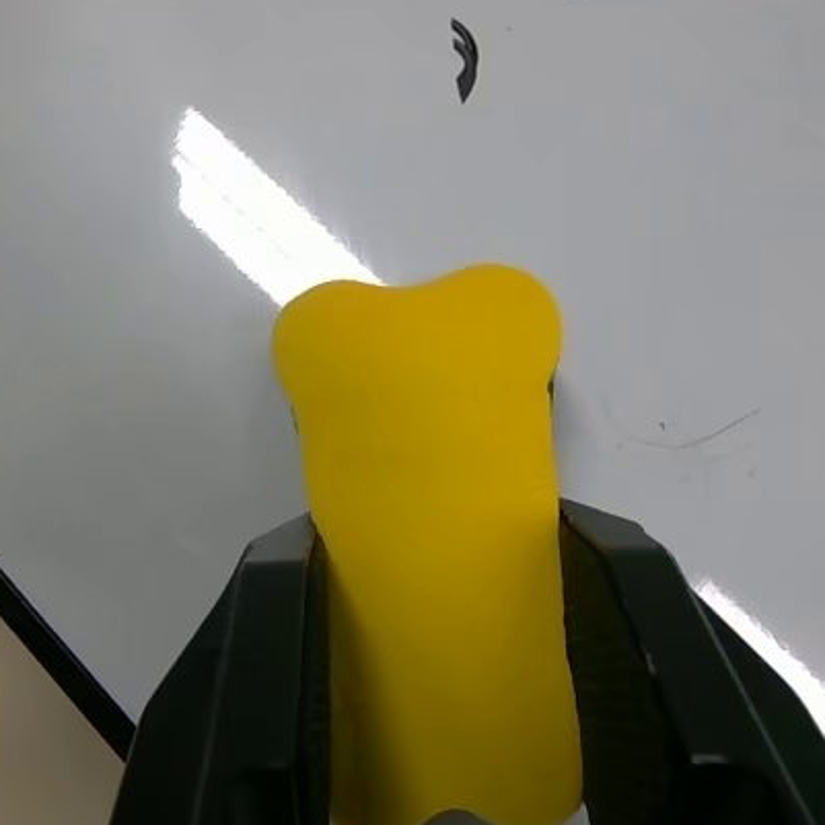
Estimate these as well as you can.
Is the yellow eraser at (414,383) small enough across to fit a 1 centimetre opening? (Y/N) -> N
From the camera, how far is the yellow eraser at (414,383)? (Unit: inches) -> 3.7 inches
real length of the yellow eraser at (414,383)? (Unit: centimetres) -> 5.9 centimetres
